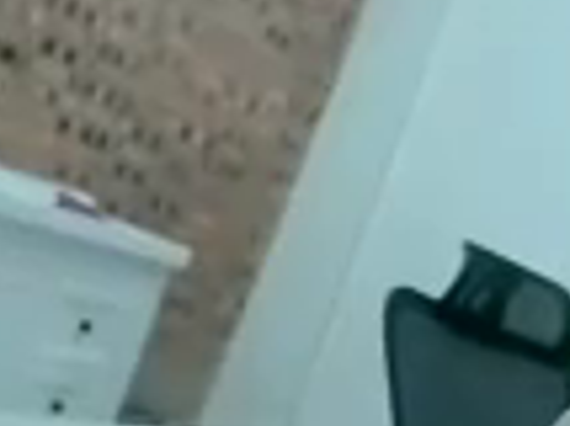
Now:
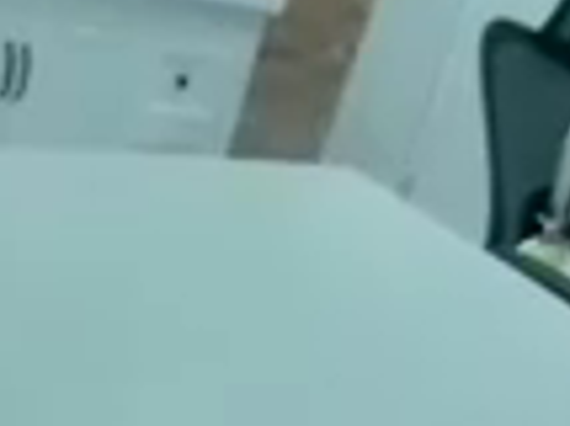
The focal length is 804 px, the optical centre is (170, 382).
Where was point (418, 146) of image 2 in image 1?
[303, 400]
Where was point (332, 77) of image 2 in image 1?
[220, 329]
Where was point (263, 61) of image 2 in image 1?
[163, 312]
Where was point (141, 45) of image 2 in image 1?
[47, 287]
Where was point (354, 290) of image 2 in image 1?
out of view
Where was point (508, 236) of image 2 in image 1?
out of view
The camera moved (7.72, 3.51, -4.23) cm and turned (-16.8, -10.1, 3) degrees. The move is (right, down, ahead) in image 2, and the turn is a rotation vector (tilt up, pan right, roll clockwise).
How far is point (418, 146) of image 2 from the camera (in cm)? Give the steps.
In image 1: (303, 400)
Lens distortion: too large to triangulate
Depth by eye ≈ 249.5 cm
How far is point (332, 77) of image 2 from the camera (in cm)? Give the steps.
In image 1: (220, 329)
Lens distortion: too large to triangulate
Depth by eye ≈ 264.4 cm
